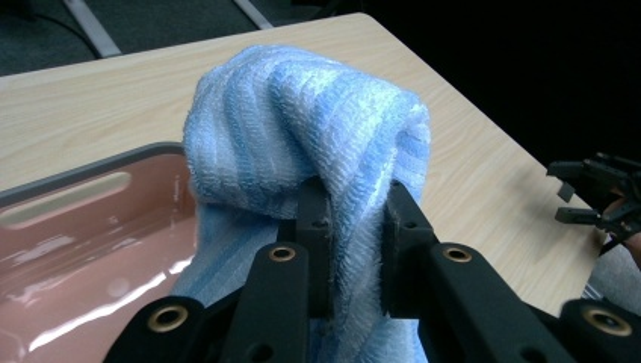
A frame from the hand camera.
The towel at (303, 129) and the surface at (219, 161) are 3 centimeters apart.
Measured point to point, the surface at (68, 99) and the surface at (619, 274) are 197 centimeters apart.
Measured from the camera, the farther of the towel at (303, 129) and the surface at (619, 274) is the surface at (619, 274).
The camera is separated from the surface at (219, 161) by 11 centimeters.
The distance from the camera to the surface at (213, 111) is 12 centimeters.
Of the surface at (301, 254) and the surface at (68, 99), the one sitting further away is the surface at (68, 99).
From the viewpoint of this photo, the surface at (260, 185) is 11 centimeters away.
